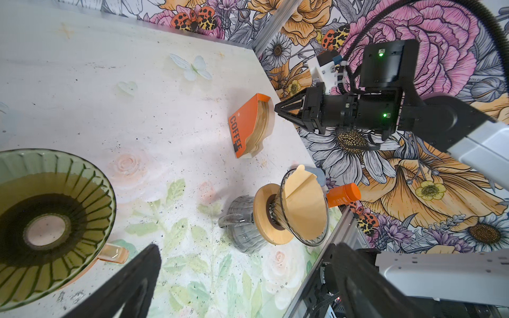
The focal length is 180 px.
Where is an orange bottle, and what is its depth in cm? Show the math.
Location: (342, 194)
Endpoints: (341, 186), (345, 204)
Apparent size = √((345 - 341)² + (204 - 186)²) = 18 px
Real size ≈ 5.5 cm
Distance from the camera = focal length · real size / apparent size = 180 · 5.5 / 18 = 55.0 cm
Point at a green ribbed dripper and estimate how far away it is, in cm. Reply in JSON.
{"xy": [49, 209], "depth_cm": 17.3}
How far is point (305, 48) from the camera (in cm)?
67.9
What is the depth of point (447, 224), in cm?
52.9
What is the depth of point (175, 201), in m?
0.333
